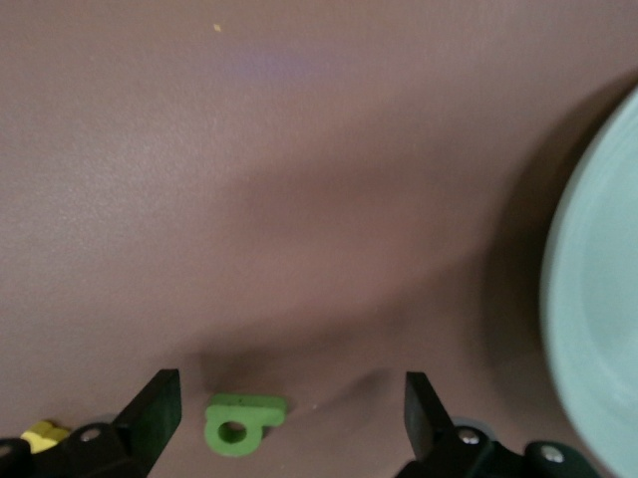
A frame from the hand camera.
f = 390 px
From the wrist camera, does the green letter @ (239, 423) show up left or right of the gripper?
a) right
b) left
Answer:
b
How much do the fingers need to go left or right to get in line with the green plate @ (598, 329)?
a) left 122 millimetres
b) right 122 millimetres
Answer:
b
